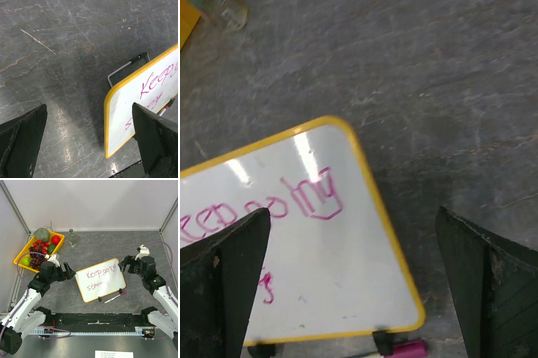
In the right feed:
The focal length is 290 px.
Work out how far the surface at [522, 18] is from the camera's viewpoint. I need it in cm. 32.5 centimeters from the camera.
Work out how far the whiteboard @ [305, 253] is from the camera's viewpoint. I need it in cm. 26.2 centimeters from the camera.
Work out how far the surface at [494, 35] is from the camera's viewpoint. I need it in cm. 33.2 centimeters from the camera.
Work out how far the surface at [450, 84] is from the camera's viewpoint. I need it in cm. 33.8 centimeters from the camera.
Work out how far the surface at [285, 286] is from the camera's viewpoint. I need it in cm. 28.4 centimeters from the camera.
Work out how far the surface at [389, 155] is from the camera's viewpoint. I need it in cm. 34.7 centimeters from the camera.
